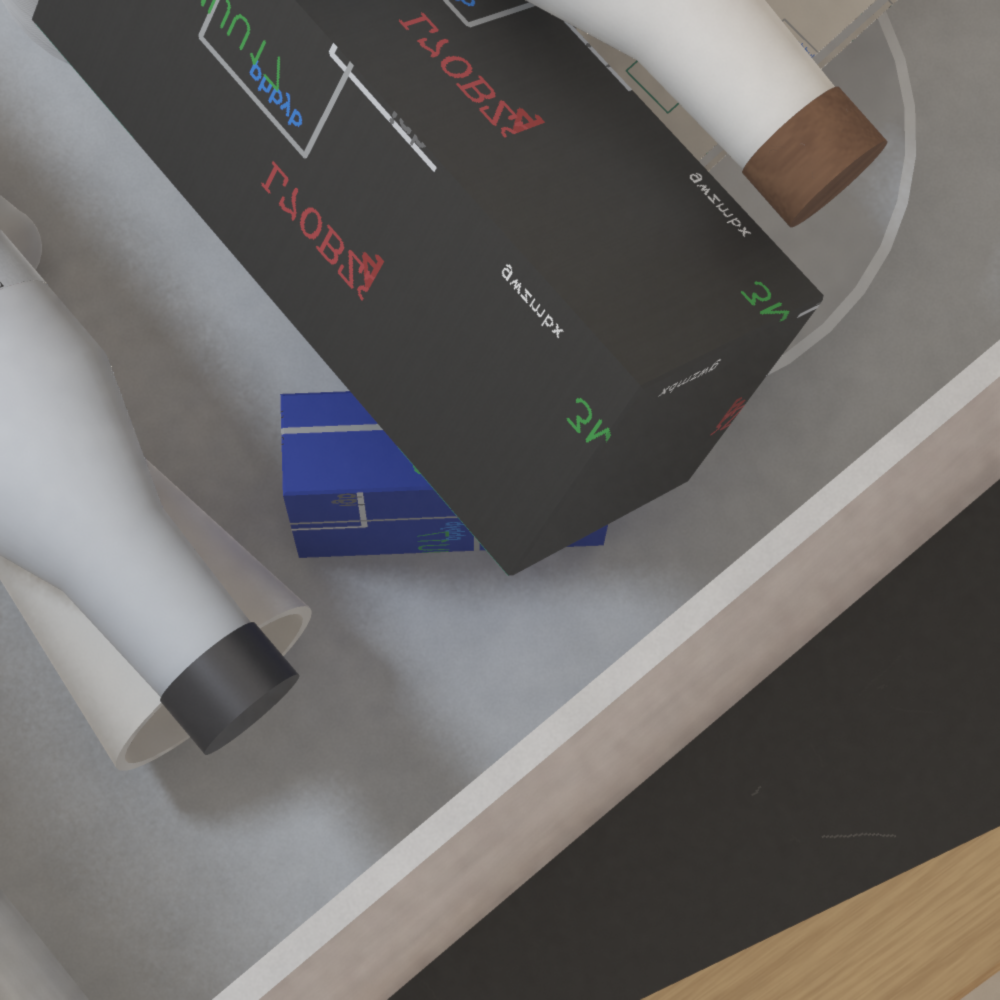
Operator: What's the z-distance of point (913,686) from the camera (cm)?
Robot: 74.7 centimetres
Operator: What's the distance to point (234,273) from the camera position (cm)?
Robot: 77.1 centimetres
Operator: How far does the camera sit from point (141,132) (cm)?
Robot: 67.5 centimetres
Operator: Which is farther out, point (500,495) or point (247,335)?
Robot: point (247,335)
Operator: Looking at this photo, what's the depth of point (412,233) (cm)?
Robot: 62.0 centimetres
